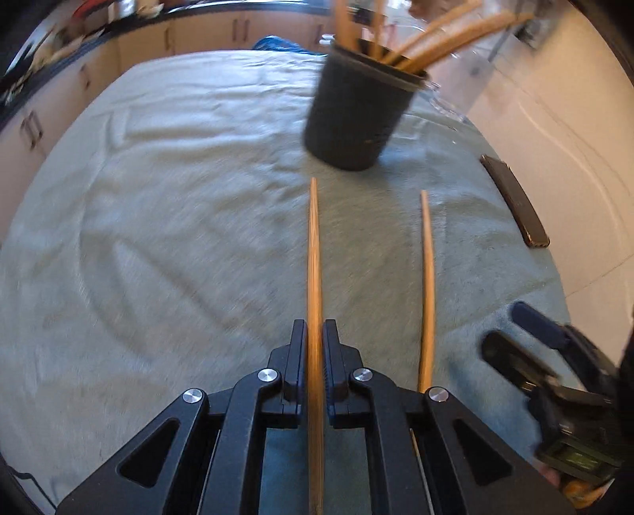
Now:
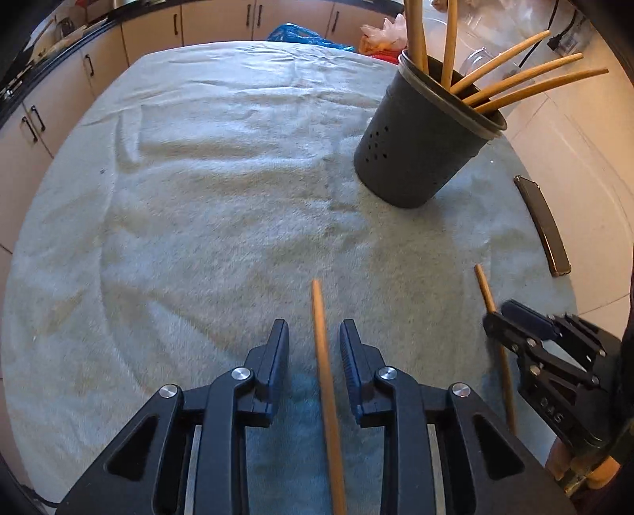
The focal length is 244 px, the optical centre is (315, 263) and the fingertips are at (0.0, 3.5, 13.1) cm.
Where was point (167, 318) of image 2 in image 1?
[132, 260]
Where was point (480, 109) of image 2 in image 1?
[405, 69]
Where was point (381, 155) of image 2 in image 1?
[318, 121]
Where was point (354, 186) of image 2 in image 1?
[300, 153]
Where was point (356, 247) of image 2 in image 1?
[294, 198]
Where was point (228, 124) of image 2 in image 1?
[198, 115]
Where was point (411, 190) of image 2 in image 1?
[354, 153]
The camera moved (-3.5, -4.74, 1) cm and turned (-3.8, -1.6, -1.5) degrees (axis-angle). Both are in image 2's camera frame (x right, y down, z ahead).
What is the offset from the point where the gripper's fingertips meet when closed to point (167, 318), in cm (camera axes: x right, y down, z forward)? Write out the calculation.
Match in image 1: (132, 260)
Lens distortion: too large to triangulate
Depth by eye ~ 11.5 cm
Right of the camera ~ -8.2 cm
Down from the camera ~ 3.0 cm
Offset = (right, down, depth) - fingertips = (-8.2, 3.0, 11.5) - (0.0, 3.5, 13.1) = (-8.2, -0.5, -1.6) cm
Between the fingers? no
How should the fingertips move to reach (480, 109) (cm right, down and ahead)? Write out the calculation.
Match in image 1: (405, 69)
Lens distortion: too large to triangulate
Depth by eye ~ 11.2 cm
Right of the camera ~ 11.3 cm
Down from the camera ~ -10.5 cm
Offset = (right, down, depth) - fingertips = (11.3, -10.5, 11.2) - (0.0, 3.5, 13.1) = (11.3, -14.0, -1.9) cm
Between the fingers? no
